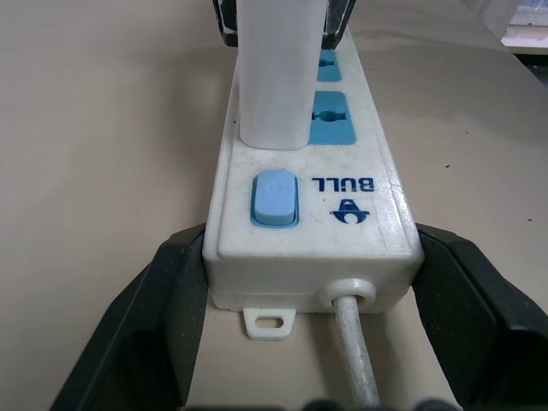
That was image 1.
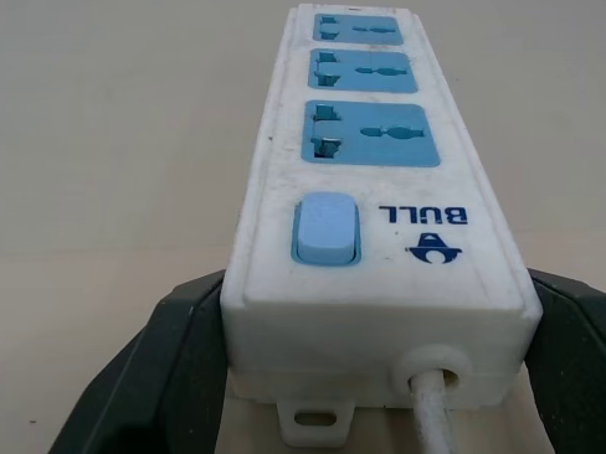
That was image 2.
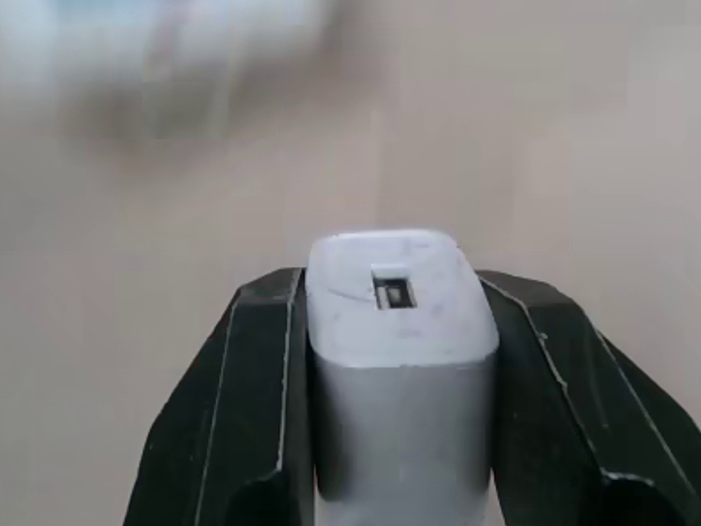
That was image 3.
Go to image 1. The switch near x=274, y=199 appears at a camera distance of 9.0 cm.
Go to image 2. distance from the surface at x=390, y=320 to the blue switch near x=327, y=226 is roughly 2.0 cm
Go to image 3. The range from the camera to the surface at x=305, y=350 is 7.7 cm.
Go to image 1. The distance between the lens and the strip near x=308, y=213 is 9.2 cm.
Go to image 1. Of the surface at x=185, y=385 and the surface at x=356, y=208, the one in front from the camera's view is the surface at x=185, y=385.
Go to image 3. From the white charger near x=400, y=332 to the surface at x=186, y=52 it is 7.8 cm.
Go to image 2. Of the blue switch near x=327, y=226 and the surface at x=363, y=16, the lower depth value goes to the blue switch near x=327, y=226.
